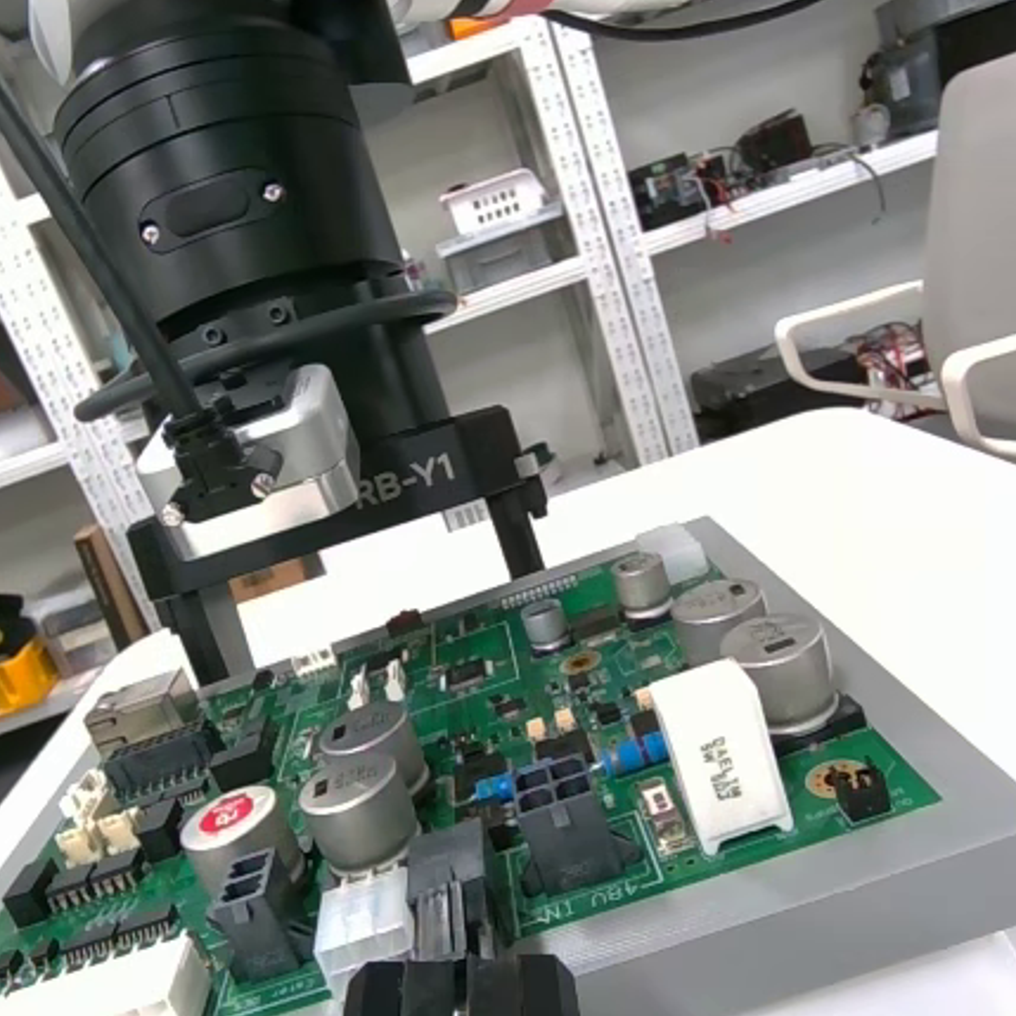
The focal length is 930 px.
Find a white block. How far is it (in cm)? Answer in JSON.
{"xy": [716, 730], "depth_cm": 14.2}
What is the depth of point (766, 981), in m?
0.135
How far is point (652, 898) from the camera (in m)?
0.143
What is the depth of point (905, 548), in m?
0.553
